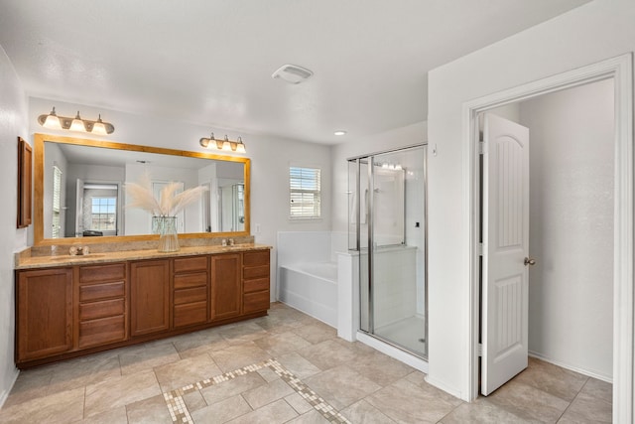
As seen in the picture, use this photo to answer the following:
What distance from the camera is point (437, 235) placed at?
238 centimetres

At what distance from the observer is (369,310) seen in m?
3.23

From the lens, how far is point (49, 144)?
3.06m

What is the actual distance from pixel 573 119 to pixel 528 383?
217 centimetres

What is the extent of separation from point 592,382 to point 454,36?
278 centimetres

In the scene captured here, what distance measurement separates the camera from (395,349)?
287 cm

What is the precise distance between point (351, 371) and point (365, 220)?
1424mm

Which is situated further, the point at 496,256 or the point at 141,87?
the point at 141,87

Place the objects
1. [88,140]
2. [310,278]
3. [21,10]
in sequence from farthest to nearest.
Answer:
[310,278], [88,140], [21,10]

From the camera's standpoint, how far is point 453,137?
88.7 inches

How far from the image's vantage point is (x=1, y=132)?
6.95ft

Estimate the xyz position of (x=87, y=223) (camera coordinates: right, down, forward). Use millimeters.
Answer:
(-2379, 123, 3270)

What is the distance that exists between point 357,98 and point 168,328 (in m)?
3.01

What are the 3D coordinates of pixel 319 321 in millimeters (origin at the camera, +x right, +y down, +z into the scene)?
(30, 1329, 3842)

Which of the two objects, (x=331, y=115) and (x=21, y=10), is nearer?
(x=21, y=10)

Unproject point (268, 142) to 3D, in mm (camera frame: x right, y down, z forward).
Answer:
(-706, -998, 4535)

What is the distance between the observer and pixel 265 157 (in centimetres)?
450

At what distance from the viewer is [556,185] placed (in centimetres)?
275

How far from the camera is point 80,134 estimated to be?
3223 millimetres

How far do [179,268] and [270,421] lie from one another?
192cm

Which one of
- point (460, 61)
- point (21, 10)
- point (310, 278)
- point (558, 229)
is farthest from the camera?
point (310, 278)

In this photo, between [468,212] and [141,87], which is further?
[141,87]

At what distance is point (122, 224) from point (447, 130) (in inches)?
132
